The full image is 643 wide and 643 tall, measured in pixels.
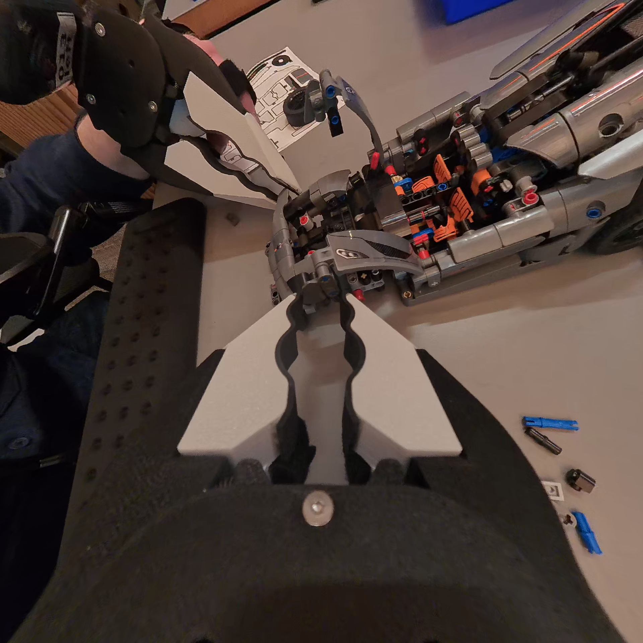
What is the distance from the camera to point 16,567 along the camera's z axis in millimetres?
244

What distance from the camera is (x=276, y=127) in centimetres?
31.1

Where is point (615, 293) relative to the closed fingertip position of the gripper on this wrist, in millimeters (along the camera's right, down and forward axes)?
(175, -2, 9)

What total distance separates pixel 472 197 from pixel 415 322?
0.277ft

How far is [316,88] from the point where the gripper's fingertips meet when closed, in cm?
12.1

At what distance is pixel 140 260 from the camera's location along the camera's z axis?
27.5 cm

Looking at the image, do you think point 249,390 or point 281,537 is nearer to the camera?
point 281,537

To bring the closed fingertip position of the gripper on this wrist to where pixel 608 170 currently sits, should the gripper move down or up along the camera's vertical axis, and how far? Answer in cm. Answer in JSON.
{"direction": "up", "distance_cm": 5.0}

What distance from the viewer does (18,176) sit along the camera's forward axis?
284 mm

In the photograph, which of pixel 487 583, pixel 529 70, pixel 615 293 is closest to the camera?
pixel 487 583

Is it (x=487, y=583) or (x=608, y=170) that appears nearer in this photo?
(x=487, y=583)

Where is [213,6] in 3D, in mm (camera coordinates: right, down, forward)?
(-163, -478, 409)

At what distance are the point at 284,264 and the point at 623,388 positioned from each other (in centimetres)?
20.4

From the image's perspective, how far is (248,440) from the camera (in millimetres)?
65

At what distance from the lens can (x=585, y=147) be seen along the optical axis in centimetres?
12.2

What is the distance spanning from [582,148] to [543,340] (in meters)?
0.101

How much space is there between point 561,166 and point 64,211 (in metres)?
0.403

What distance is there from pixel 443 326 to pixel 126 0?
4.408m

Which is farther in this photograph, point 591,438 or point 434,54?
point 434,54

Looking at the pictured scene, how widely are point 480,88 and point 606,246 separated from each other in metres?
0.185

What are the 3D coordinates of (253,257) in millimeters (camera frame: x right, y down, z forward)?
(-66, -61, 258)

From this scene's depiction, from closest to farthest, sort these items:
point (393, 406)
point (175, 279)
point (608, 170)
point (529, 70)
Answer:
point (393, 406) → point (608, 170) → point (529, 70) → point (175, 279)

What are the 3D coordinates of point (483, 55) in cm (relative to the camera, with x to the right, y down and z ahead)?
(15.1, -24.9, 25.3)

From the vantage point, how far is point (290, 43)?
359 mm

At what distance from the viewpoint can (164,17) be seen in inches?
17.06

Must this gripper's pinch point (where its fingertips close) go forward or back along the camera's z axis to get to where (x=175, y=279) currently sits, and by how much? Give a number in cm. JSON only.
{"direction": "forward", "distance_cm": 10.1}

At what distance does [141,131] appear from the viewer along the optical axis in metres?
0.198
